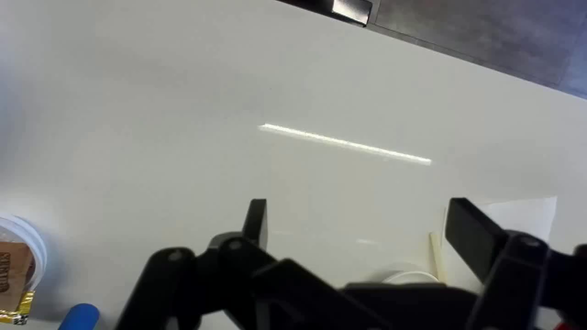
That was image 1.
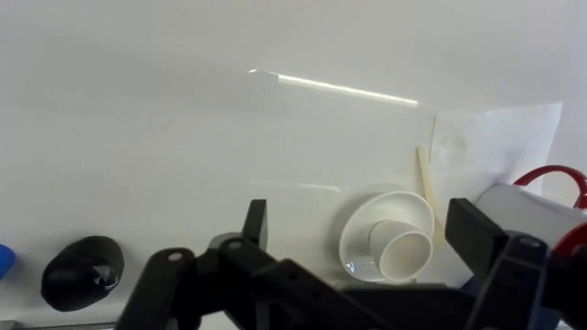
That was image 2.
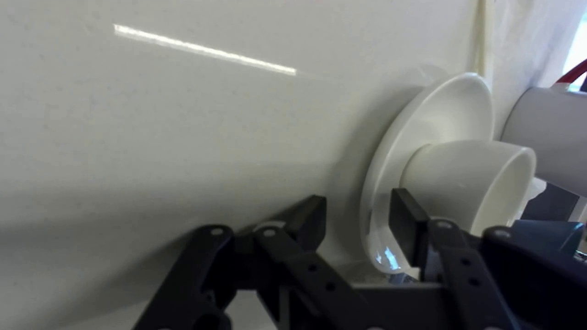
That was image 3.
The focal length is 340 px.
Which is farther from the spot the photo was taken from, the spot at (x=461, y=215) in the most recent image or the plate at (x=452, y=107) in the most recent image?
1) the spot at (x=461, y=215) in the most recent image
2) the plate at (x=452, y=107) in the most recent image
2
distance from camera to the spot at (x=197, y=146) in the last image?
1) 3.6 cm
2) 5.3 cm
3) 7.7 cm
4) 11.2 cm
4
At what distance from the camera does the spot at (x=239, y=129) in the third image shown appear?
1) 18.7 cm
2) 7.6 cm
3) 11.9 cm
3
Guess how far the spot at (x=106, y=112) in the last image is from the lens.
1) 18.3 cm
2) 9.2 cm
2
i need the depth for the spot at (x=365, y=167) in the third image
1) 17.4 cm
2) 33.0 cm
1
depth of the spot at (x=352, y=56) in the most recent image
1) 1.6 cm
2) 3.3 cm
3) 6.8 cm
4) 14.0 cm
4
